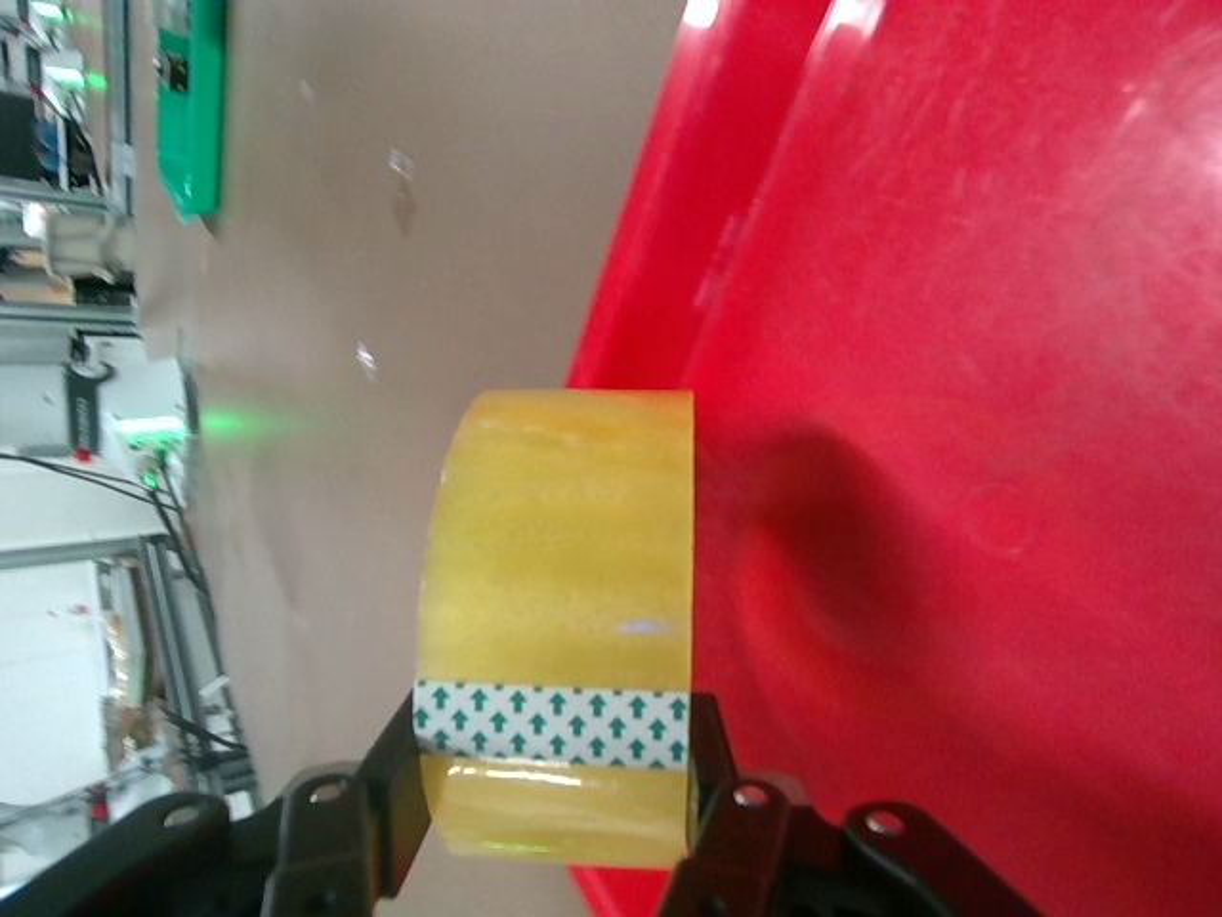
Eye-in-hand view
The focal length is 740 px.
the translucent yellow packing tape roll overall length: 9.1 cm.
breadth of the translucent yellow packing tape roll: 4.8 cm.
